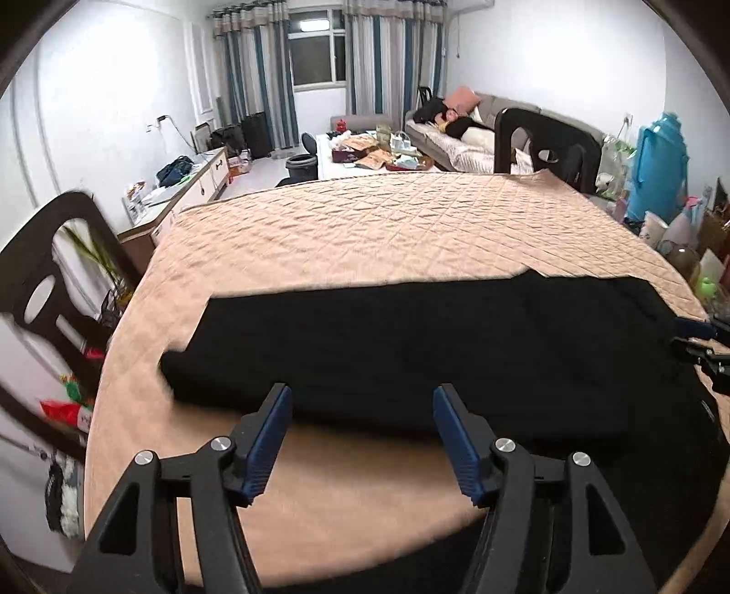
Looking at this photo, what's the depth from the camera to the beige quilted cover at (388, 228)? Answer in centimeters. 34 centimeters.
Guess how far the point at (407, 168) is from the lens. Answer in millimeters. 1367 millimeters.
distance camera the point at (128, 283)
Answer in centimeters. 41 centimeters.
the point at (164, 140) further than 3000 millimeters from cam No.
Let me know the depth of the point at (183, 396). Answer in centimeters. 18 centimeters.
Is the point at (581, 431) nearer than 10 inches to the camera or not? Yes.
